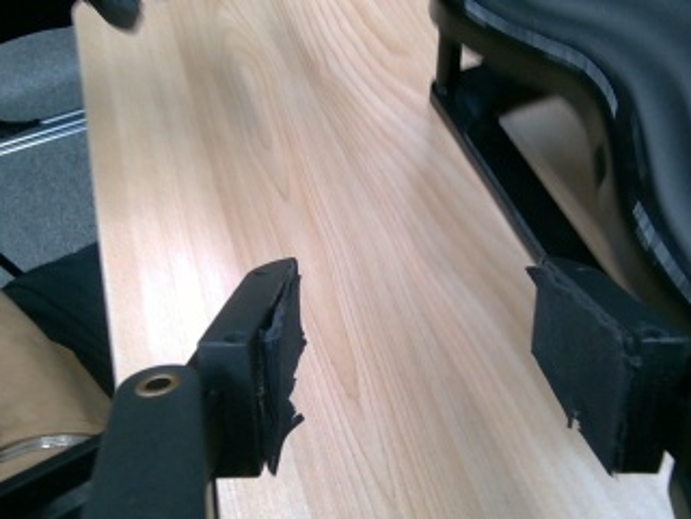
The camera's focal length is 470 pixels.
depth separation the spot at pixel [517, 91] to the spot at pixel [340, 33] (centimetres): 7.0
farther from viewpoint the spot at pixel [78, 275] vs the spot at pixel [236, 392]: spot at pixel [78, 275]
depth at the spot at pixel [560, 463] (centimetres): 21.7
